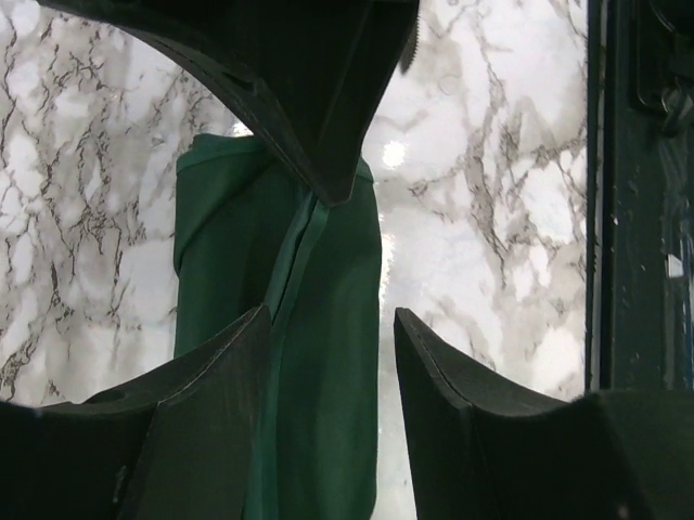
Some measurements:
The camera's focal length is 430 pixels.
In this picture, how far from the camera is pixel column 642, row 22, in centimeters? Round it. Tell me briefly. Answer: The z-distance from the camera to pixel column 642, row 22 is 33 cm.
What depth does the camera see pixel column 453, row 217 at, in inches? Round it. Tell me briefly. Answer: Pixel column 453, row 217 has a depth from the camera of 10 in.
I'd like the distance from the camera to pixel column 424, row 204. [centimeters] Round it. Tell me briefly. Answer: The camera is separated from pixel column 424, row 204 by 26 cm.
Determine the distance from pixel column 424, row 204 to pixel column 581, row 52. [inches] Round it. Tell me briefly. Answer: Measured point to point, pixel column 424, row 204 and pixel column 581, row 52 are 8 in apart.
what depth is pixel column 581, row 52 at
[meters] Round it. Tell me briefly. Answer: In camera coordinates, pixel column 581, row 52 has a depth of 0.32 m.
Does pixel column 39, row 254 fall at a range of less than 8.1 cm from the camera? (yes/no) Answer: No
